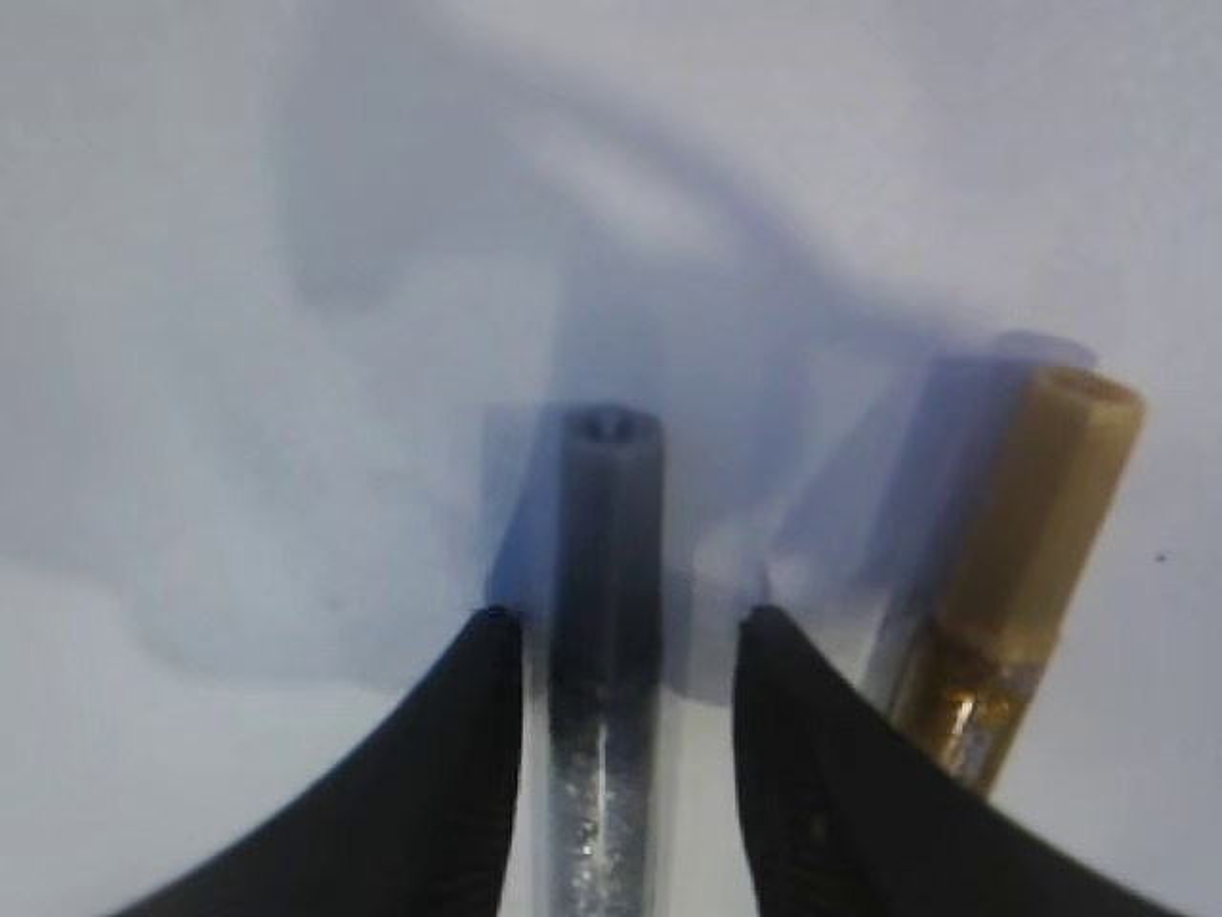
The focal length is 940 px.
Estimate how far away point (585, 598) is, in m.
0.112
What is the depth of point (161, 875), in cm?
14.0
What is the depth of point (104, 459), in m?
0.111
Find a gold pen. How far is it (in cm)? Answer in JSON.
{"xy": [1014, 554], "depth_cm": 10.5}
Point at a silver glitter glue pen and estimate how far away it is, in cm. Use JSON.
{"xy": [608, 633], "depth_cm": 11.2}
